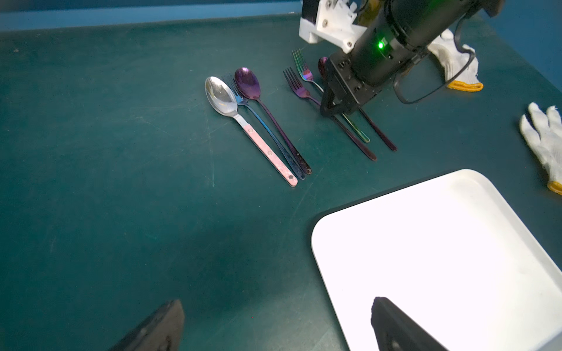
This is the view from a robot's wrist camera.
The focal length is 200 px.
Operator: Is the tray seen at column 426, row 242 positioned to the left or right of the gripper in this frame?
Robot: Right
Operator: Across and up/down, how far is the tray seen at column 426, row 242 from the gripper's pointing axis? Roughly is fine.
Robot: 20 centimetres right / 9 centimetres down
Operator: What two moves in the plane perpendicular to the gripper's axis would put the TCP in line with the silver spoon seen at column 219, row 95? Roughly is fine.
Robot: 9 centimetres left / 7 centimetres up
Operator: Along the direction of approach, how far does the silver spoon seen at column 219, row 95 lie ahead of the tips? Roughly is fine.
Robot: 27 centimetres
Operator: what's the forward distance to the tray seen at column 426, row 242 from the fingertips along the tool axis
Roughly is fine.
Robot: 14 centimetres
